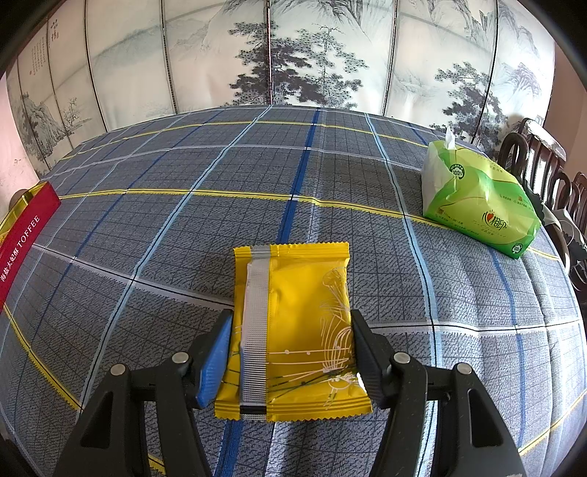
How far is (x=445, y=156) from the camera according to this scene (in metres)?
0.158

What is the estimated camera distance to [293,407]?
7.8 cm

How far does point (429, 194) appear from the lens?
0.175 metres

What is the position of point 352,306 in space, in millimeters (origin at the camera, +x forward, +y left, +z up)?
(127, -37, -31)

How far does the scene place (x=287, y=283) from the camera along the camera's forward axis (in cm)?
11.6

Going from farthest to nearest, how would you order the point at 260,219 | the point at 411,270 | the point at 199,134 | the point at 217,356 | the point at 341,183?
the point at 199,134 → the point at 341,183 → the point at 260,219 → the point at 411,270 → the point at 217,356

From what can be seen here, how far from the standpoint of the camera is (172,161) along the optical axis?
0.256 m

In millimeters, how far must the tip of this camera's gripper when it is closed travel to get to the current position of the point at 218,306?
44

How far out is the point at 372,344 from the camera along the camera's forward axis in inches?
3.23

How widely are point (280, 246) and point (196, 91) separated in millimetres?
1048

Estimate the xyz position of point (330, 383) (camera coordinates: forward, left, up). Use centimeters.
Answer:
(8.4, -1.8, -5.6)

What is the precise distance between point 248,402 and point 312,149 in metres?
0.271

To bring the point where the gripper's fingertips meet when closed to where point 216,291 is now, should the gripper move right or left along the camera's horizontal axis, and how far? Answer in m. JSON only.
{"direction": "left", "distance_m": 0.047}

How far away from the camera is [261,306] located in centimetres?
10.8

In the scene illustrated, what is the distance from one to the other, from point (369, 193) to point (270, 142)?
6.11 inches

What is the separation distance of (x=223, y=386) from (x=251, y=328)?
1.23 inches

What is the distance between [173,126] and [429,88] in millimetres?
983

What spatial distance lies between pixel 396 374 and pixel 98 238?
260 mm

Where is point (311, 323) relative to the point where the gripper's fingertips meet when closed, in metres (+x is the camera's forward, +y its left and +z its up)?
(-0.026, -0.009, 0.004)

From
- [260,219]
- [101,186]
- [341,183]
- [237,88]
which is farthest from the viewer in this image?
[237,88]

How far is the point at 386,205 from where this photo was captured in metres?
0.191

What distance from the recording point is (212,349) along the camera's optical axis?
7.9 centimetres

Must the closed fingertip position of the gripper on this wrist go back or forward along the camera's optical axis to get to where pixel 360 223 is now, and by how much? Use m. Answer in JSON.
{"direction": "forward", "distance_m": 0.046}

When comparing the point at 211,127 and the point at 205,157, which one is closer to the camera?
the point at 205,157

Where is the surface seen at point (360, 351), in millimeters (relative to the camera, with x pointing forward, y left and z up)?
(87, -31, -42)

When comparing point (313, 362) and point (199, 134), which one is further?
point (199, 134)

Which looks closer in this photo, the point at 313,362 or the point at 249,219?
the point at 313,362
